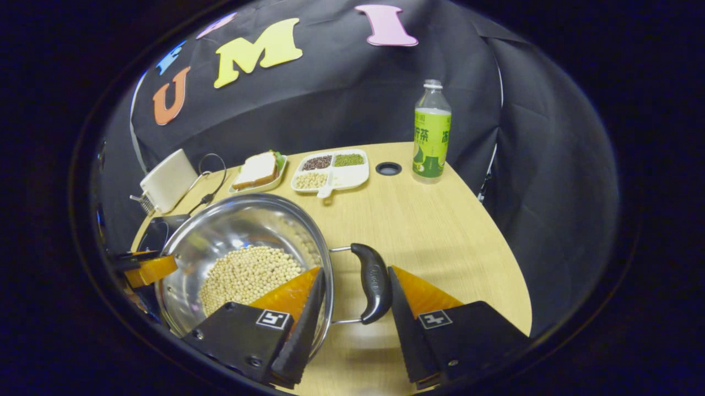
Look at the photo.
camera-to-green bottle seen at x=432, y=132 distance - 236 mm
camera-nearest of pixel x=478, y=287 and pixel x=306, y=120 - Pixel x=478, y=287
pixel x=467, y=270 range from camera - 168 mm
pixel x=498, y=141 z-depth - 488 mm
